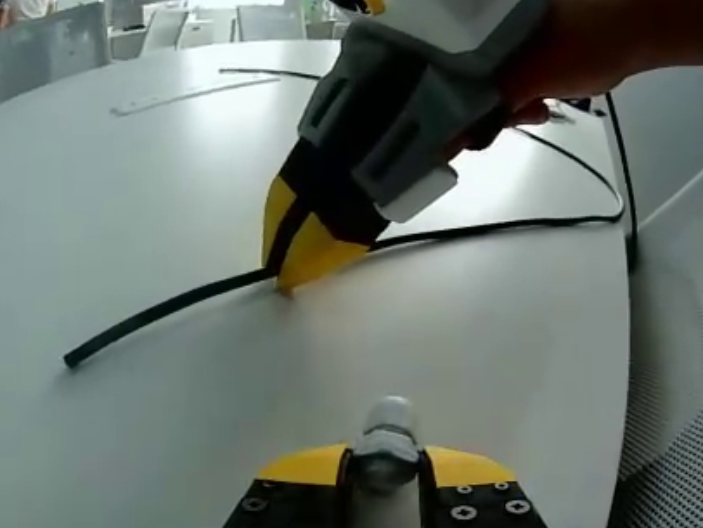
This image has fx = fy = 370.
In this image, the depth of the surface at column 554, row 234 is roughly 28.8 centimetres.
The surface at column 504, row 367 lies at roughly 16.6 centimetres from the camera.
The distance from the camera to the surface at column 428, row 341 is 17.3 centimetres.
